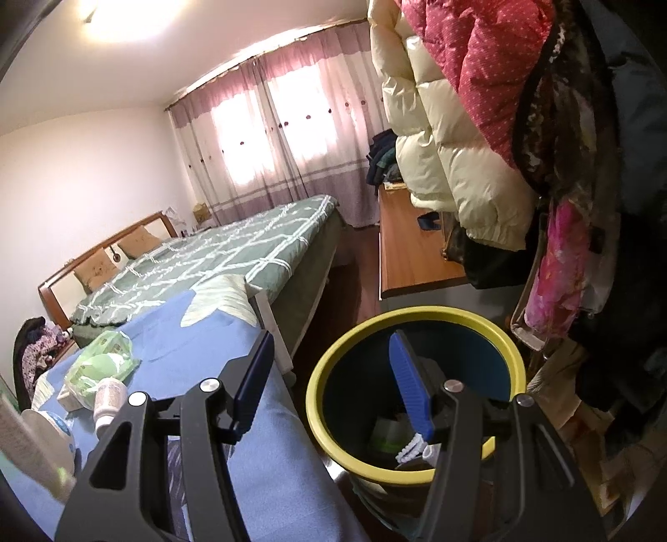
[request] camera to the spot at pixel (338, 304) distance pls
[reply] 1.87 m
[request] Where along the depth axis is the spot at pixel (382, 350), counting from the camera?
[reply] 0.34 m
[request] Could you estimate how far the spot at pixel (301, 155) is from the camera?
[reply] 2.81 m
